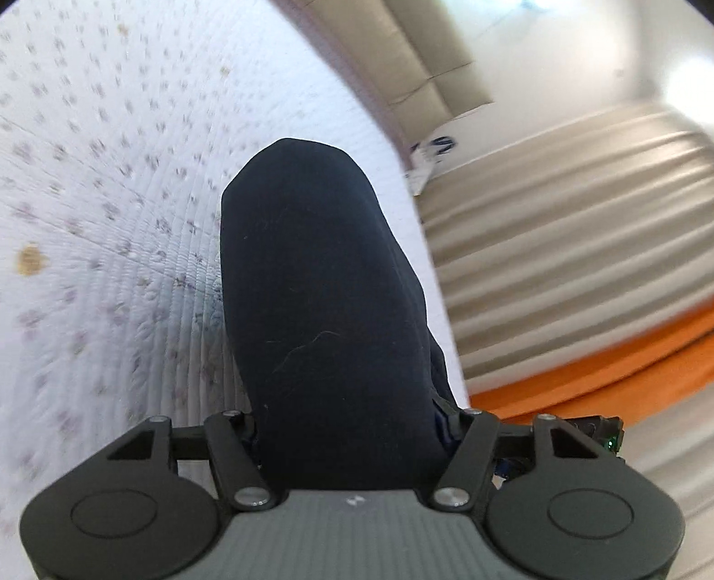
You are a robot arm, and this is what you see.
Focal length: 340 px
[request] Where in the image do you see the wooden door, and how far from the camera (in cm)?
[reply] Not in frame.
[request] Work out how far the bed @ (104,183) is from the camera's viewpoint. No need to be exact.
[reply] 18 centimeters.
[request] Is it more than 30 centimeters from the camera to the white floral quilted bedspread @ (104,220)?
[reply] No.
